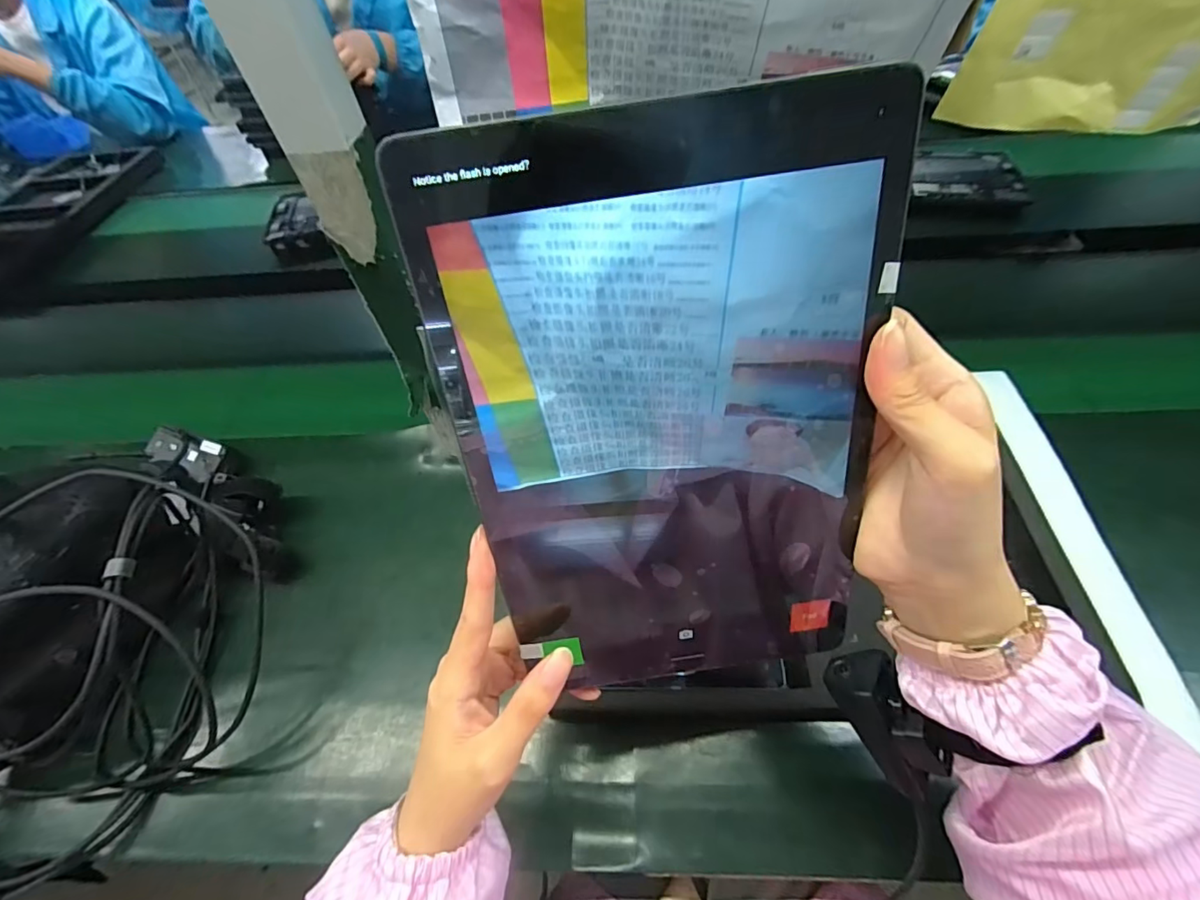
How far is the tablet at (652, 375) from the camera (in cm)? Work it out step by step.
Edge pixels: (660, 97), (656, 677)
True span: about 24.2 cm
Span in pixels = sqrt((660 - 656)^2 + (677 - 97)^2) = 580 px
Focal length: about 510 px
Distance from the camera = focal length * true span / span in pixels = 510 * 24.2 / 580 = 21.3 cm
